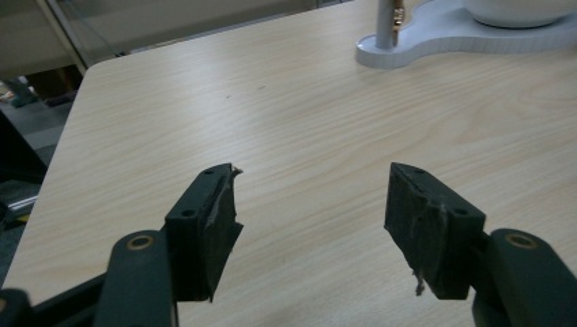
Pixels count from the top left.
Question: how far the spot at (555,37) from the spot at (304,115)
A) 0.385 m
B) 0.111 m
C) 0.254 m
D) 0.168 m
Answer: C

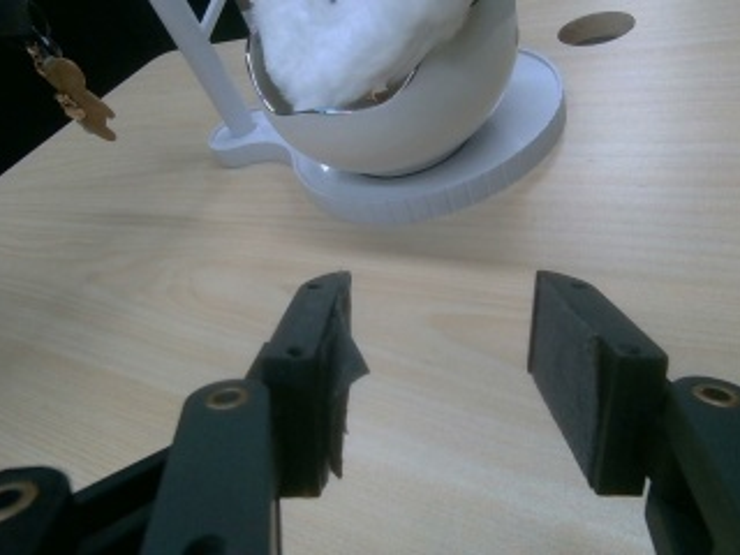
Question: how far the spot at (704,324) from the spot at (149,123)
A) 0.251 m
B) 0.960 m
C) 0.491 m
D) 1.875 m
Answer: C

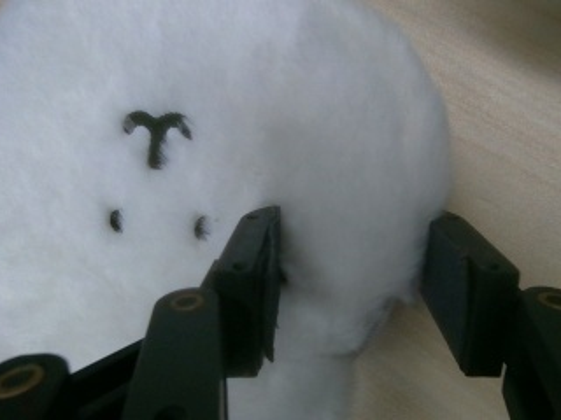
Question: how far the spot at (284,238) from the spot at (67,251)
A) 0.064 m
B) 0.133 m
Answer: A

